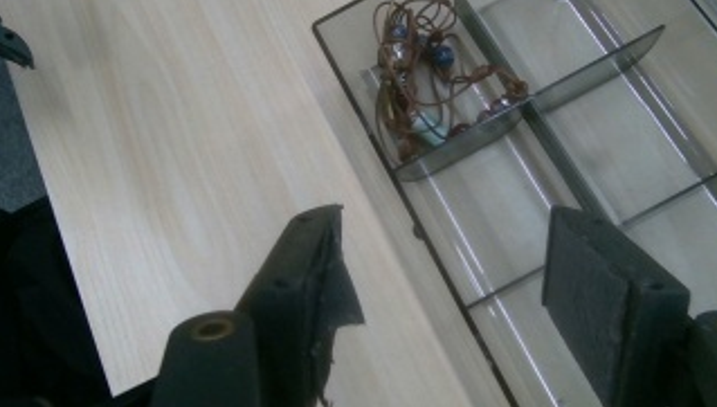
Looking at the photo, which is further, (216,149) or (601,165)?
(216,149)

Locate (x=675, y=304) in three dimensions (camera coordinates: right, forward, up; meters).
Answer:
(0.044, 0.064, -0.014)

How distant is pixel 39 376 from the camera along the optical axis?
334mm

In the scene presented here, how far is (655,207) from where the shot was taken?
183 mm

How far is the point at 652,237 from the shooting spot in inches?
7.18

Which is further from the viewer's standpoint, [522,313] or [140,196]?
[140,196]

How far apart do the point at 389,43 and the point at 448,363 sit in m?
0.129

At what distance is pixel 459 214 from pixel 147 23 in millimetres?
193

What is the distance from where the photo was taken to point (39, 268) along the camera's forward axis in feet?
1.179

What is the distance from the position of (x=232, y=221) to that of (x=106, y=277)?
6.6 cm

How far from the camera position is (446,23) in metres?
0.211

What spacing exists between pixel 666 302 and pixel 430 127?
0.448 ft

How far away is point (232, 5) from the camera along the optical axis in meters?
0.256

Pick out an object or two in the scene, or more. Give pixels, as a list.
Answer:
- clear divided box (641, 219)

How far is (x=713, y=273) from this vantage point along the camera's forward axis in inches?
6.89

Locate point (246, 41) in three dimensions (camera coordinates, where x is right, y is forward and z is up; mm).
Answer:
(-55, 249, 80)

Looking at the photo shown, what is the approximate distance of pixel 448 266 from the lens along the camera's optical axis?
0.657 ft
